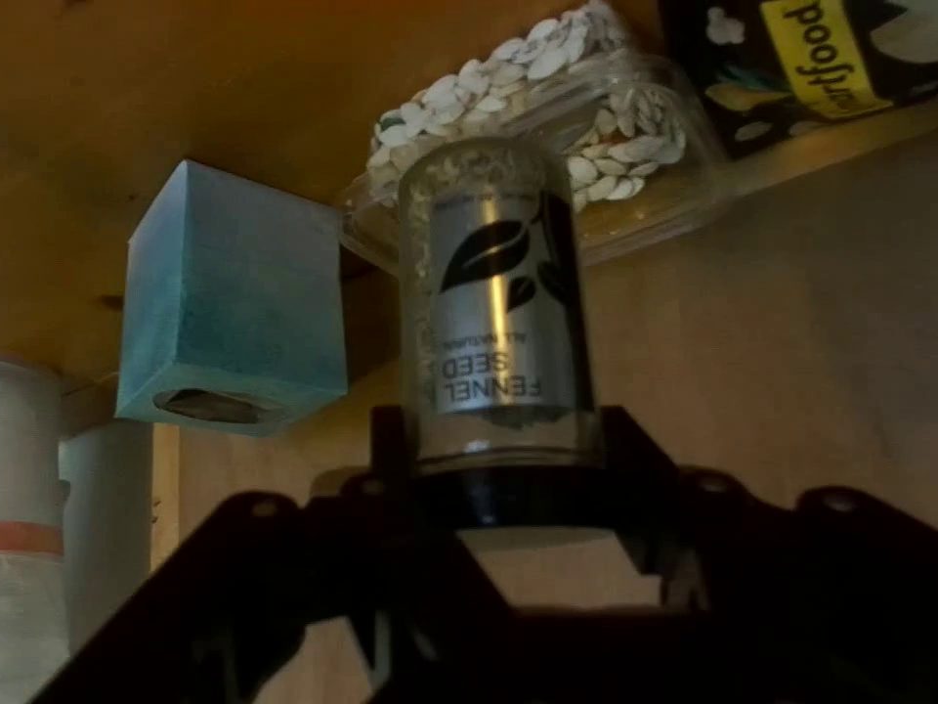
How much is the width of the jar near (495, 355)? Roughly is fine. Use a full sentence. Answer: In reality, the jar near (495, 355) is 40 mm wide.
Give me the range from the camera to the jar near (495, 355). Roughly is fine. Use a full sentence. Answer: The camera sees the jar near (495, 355) at a depth of 149 mm.
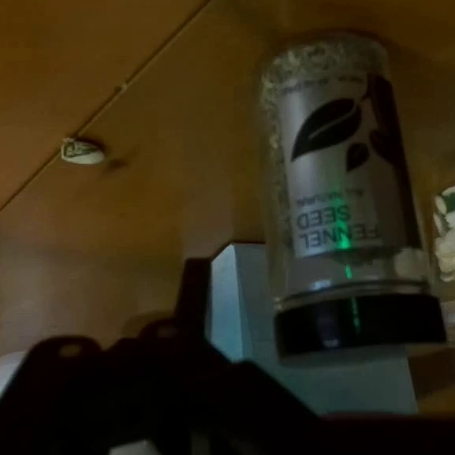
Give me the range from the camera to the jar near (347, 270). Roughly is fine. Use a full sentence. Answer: The camera sees the jar near (347, 270) at a depth of 143 mm.
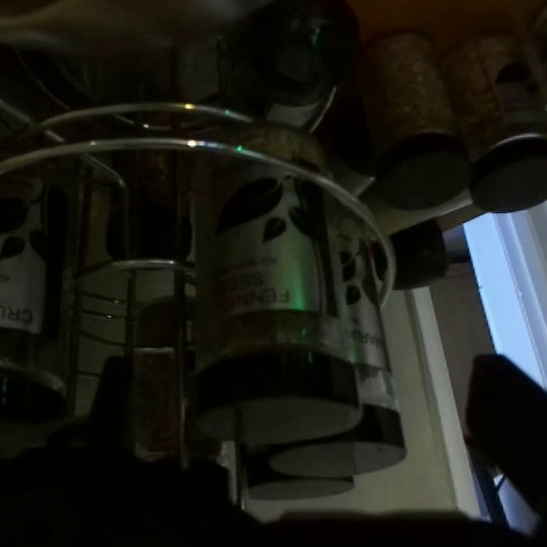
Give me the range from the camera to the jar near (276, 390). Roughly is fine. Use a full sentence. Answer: The camera sees the jar near (276, 390) at a depth of 151 mm.
